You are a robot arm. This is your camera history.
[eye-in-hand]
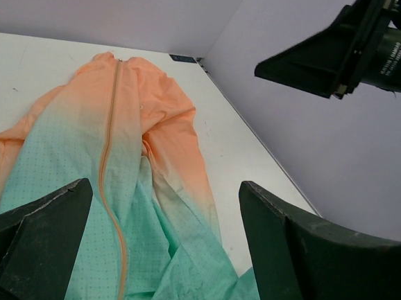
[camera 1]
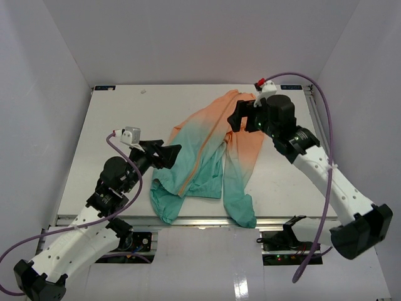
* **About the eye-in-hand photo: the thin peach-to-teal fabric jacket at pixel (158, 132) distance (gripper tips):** 43 centimeters
